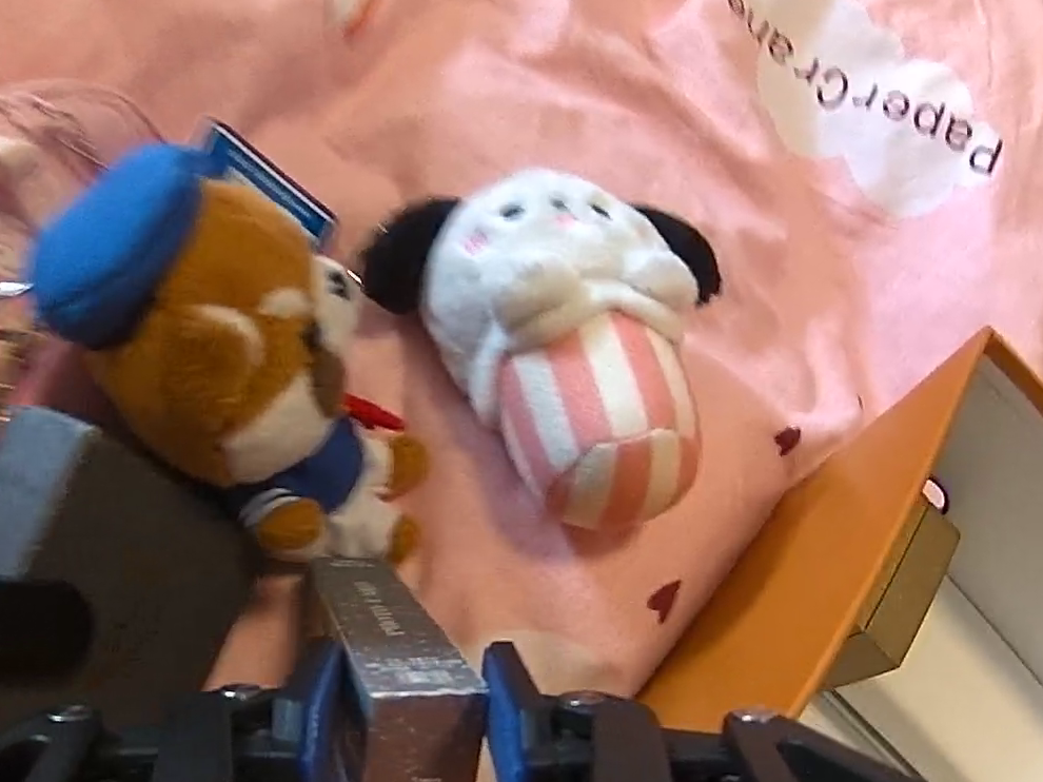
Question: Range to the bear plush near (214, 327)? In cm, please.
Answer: 15.0 centimeters

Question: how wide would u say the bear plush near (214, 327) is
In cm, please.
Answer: 5.8 centimeters

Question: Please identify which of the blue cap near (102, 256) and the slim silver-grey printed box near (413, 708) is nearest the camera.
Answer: The slim silver-grey printed box

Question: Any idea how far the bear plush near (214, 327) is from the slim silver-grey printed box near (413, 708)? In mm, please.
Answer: 82 millimeters

